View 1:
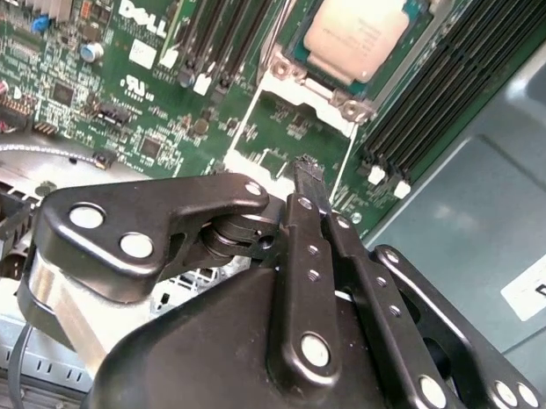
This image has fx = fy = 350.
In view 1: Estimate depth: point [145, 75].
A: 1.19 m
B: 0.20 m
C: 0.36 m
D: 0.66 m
B
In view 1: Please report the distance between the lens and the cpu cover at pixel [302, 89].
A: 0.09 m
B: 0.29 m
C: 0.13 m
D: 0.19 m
D
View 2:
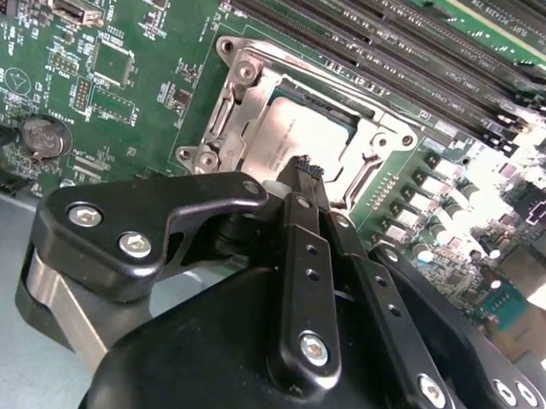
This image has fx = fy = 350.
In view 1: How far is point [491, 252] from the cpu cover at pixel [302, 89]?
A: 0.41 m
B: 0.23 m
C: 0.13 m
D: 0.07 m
C
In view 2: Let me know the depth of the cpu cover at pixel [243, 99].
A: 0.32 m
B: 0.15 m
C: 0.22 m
B
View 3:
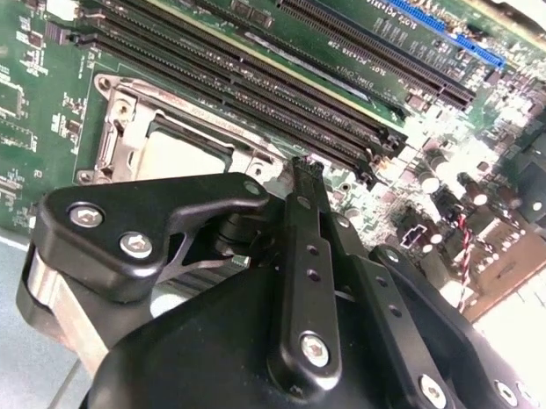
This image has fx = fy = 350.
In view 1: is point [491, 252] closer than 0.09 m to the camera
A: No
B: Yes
A
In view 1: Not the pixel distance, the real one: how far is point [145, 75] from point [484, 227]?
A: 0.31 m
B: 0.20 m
B
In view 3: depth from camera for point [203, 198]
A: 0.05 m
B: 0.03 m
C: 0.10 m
C
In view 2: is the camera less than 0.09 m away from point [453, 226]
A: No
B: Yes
A
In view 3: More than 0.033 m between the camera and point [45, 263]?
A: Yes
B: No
A
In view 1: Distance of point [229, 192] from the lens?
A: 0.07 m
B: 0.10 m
B
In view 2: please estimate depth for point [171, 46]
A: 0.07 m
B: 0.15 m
B
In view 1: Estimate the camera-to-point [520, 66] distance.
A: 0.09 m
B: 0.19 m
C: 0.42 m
B
